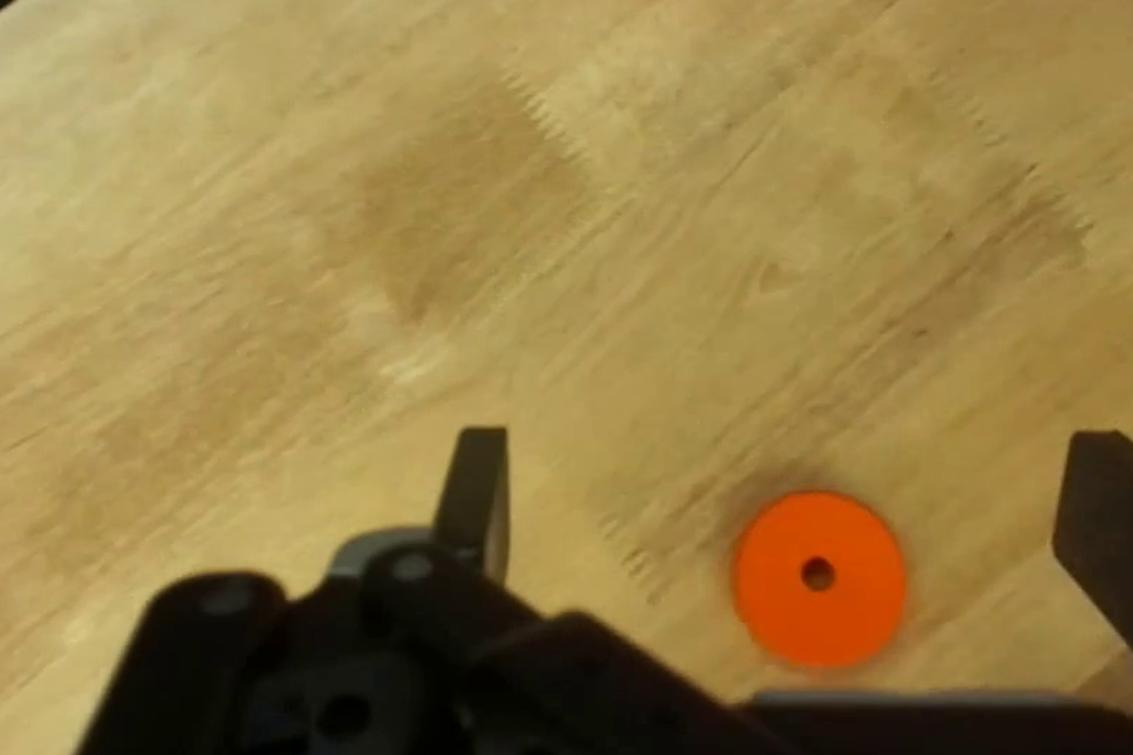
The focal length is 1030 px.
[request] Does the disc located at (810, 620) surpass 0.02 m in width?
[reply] yes
